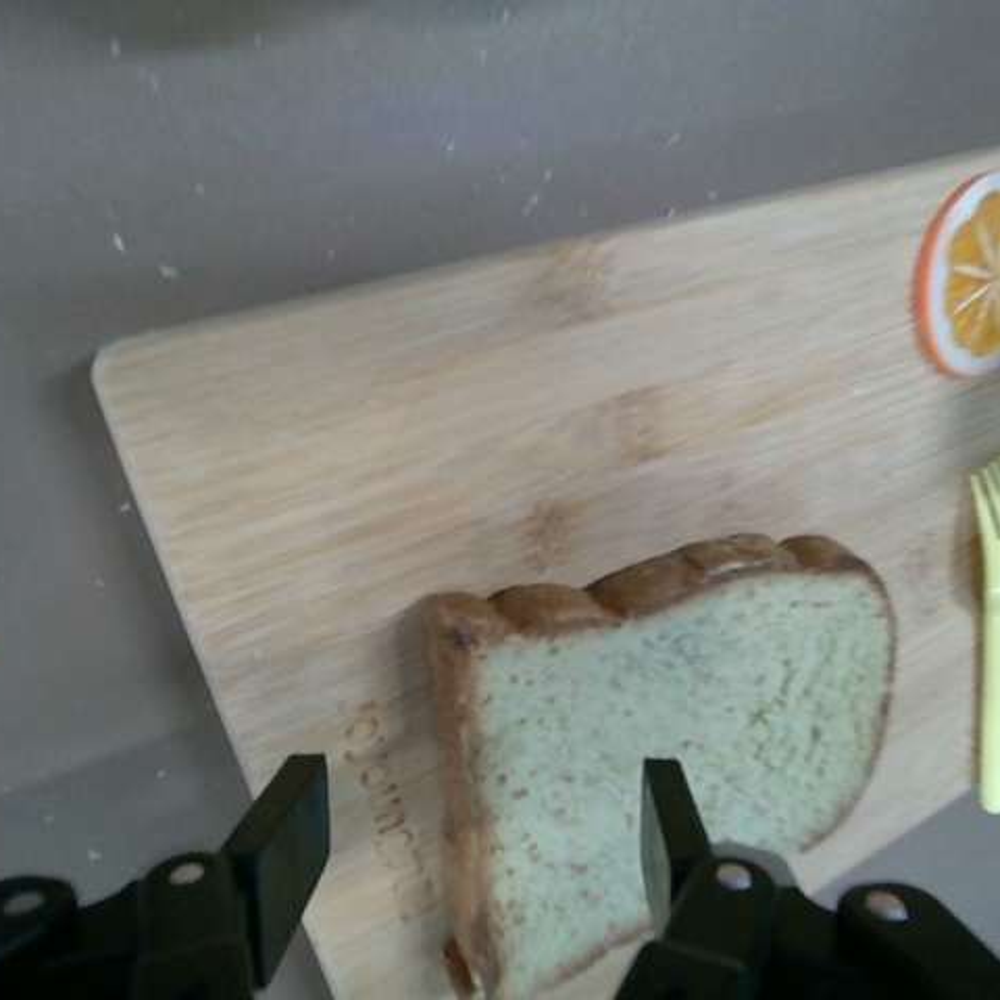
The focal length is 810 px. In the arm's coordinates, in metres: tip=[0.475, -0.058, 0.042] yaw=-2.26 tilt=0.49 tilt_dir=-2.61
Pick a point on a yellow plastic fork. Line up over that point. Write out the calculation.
Yellow plastic fork: pixel (996, 628)
Where the gripper would land: (455, 749)
Error right in the image ≈ 0.209 m
Error up in the image ≈ -0.019 m (measured parallel to the ground, though from here the point appears above the landing spot)
Image right, in the arm's axes = (cos(yaw), sin(yaw)) = (cos(-2.26), sin(-2.26)) = (-0.636, -0.772)
Image up, in the arm's axes = (-sin(yaw), cos(yaw)) = (0.772, -0.636)
Move = error right × image right + error up × image up = 0.209 × (-0.636, -0.772) + (-0.019) × (0.772, -0.636) = (-0.148, -0.149) m
New position = tip + move = (0.475, -0.058) + (-0.148, -0.149) = (0.327, -0.207) m
Length of the move = √((-0.148)² + (-0.149)²) = 0.210 m
Already lined up (within 0.02 m)? 0.210 ≥ 0.02, so no
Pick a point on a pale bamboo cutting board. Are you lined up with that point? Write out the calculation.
Pale bamboo cutting board: pixel (559, 461)
Where the gripper would land: (455, 749)
Error right in the image ≈ 0.033 m
Error up in the image ≈ 0.060 m
Image right, in the arm's axes = (cos(yaw), sin(yaw)) = (cos(-2.26), sin(-2.26)) = (-0.636, -0.772)
Image up, in the arm's axes = (-sin(yaw), cos(yaw)) = (0.772, -0.636)
Move = error right × image right + error up × image up = 0.033 × (-0.636, -0.772) + 0.060 × (0.772, -0.636) = (0.025, -0.064) m
New position = tip + move = (0.475, -0.058) + (0.025, -0.064) = (0.500, -0.122) m
Length of the move = √(0.025² + (-0.064)²) = 0.069 m
Lined up (within 0.02 m)? 0.069 ≥ 0.02, so no
